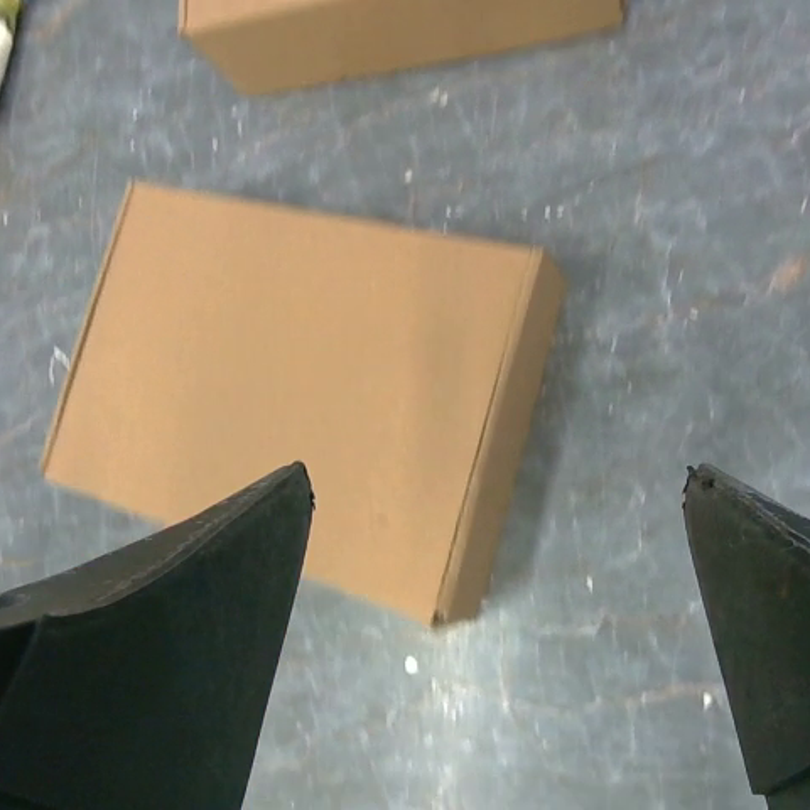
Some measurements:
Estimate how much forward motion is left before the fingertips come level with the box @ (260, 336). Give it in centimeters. 16.5 centimetres.
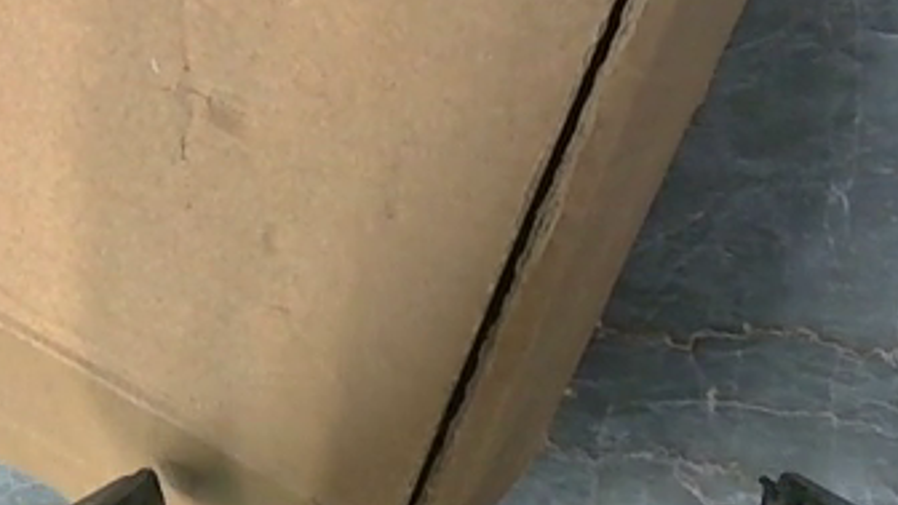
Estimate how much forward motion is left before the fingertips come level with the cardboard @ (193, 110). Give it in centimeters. 2.0 centimetres.
